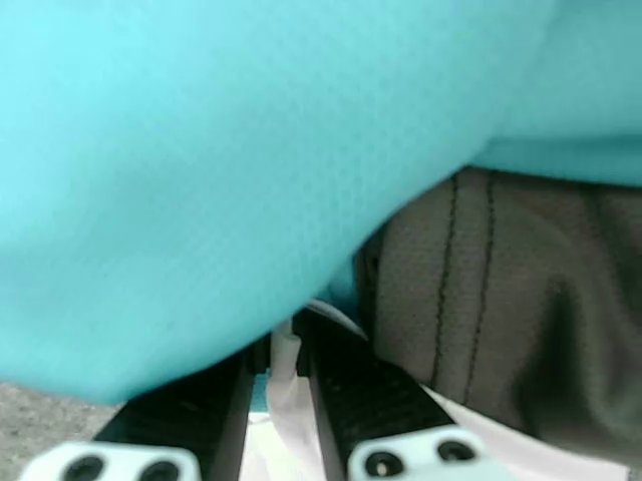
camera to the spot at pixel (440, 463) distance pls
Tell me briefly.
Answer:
Close to 2.8 in.
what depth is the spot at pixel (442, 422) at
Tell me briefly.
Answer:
Somewhere near 3.3 in.
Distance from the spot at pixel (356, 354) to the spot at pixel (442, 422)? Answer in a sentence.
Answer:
My estimate is 1.0 in.
